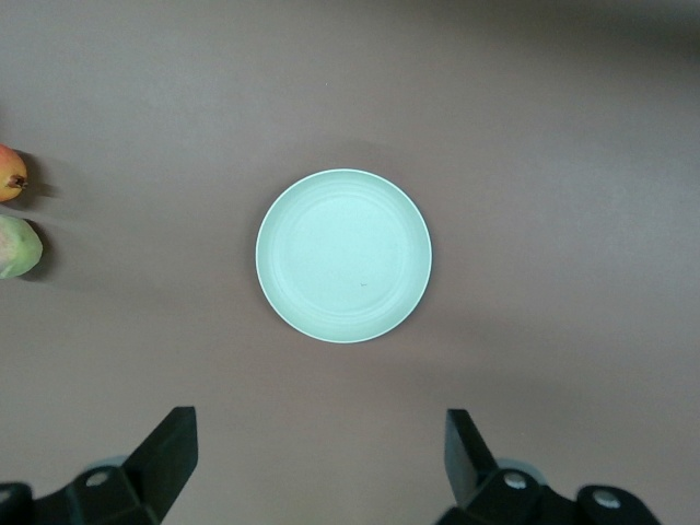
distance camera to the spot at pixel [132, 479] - 4.4 in
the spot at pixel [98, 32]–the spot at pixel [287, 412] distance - 21.9 in
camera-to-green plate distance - 22.0 in
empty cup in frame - no
